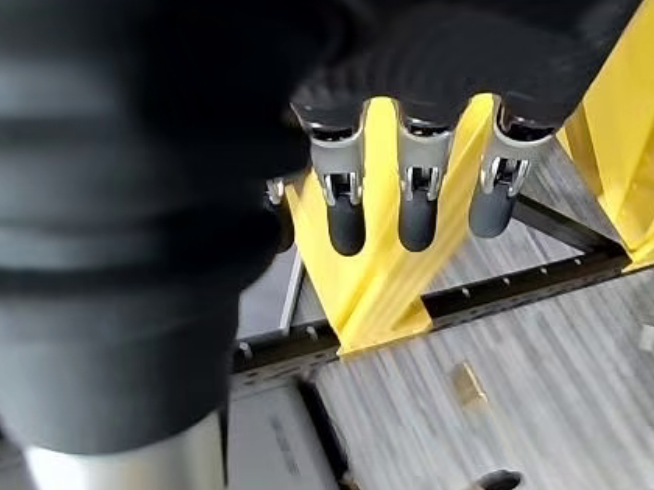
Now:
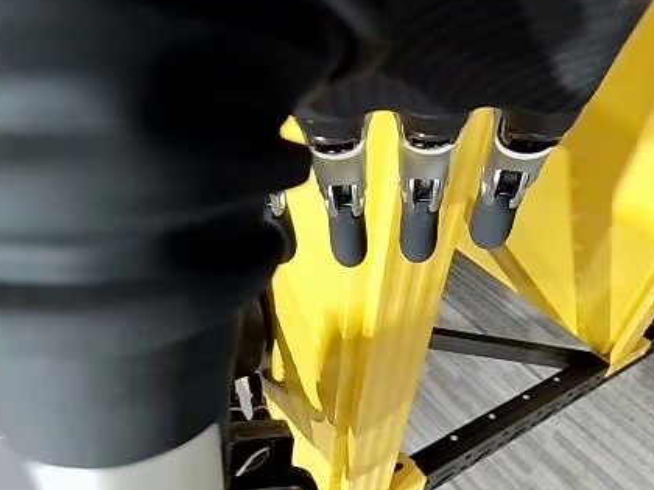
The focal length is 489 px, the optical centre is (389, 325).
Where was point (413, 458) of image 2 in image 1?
[425, 301]
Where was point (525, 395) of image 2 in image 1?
[544, 269]
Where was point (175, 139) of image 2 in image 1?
on the gripper
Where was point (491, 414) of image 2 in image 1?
[506, 278]
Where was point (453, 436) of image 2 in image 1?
[465, 289]
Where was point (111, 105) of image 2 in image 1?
on the gripper
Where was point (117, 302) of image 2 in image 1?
on the gripper
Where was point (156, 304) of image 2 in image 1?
on the gripper
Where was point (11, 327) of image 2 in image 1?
on the gripper
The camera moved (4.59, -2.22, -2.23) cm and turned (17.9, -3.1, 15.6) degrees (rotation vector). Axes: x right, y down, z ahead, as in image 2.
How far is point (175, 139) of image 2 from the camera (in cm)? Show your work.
Same point in image 1: it moves with the camera, so can't triangulate
Depth by eye ≈ 4.6 cm
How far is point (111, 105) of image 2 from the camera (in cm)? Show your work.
Same point in image 1: it moves with the camera, so can't triangulate
Depth by eye ≈ 4.2 cm
